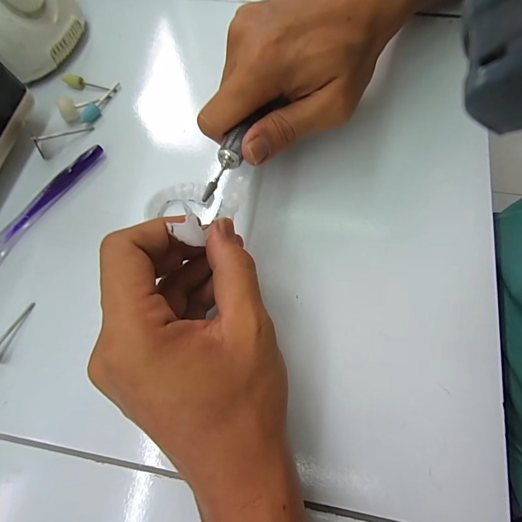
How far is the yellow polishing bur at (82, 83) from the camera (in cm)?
27.9
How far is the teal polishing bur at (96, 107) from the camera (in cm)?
27.1
